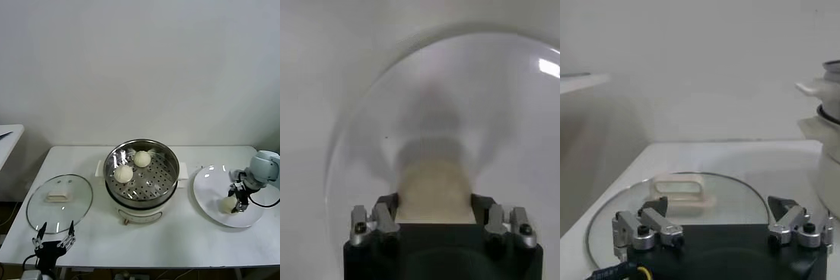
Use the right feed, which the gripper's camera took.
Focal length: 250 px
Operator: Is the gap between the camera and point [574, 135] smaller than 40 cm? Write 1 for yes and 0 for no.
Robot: 0
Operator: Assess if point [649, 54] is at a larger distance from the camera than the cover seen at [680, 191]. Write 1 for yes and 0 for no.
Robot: 1
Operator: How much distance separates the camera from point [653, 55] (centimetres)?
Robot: 67.0 cm
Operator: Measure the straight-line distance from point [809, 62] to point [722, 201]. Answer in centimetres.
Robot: 43.2 cm
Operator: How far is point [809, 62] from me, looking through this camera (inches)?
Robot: 24.6 in
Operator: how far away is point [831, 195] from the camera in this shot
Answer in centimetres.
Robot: 36.5 cm
